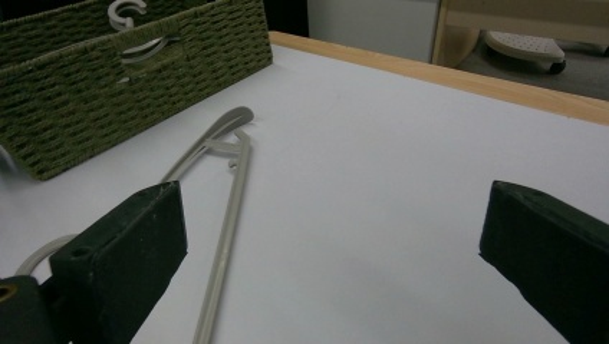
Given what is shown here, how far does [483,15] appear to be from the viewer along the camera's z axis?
1.25 meters

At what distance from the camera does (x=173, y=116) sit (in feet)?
1.46

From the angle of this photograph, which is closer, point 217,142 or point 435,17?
point 217,142

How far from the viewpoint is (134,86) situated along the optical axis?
0.39m

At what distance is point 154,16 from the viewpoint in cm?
60.2

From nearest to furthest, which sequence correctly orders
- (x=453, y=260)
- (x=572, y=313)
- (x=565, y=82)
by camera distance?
(x=572, y=313)
(x=453, y=260)
(x=565, y=82)

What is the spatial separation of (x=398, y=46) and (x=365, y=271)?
150.8 cm

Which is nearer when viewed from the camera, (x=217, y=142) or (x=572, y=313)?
(x=572, y=313)

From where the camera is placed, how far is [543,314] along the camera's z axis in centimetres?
7.4

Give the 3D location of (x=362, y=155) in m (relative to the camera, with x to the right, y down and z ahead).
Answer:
(0.063, -0.017, 0.335)

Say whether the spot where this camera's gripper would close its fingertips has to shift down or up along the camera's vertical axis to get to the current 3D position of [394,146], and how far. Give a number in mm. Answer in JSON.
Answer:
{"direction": "up", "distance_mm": 33}

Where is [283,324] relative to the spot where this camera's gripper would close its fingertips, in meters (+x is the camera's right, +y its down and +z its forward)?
(-0.023, 0.099, 0.102)

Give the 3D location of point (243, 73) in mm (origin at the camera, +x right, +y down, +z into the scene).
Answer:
(-97, -158, 502)

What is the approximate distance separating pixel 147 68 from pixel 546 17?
1380 millimetres

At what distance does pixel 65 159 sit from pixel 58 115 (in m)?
0.05

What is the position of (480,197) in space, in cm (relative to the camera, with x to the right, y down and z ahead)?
(15.7, 2.3, 27.6)

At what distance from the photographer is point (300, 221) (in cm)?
27.9

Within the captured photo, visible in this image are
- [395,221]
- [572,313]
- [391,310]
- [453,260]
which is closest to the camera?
[572,313]

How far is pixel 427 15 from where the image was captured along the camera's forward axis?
135.4cm

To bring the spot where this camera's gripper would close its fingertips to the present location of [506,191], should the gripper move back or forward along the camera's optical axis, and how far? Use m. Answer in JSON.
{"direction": "back", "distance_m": 0.031}

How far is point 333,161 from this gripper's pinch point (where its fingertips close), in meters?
0.22

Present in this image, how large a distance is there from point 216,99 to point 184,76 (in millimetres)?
54

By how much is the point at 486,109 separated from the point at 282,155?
0.25 meters

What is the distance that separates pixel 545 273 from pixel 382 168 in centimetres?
24.8

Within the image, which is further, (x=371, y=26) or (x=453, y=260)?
(x=371, y=26)

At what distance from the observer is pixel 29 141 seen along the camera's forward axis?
34.0 centimetres

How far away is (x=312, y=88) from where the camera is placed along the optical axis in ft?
1.50
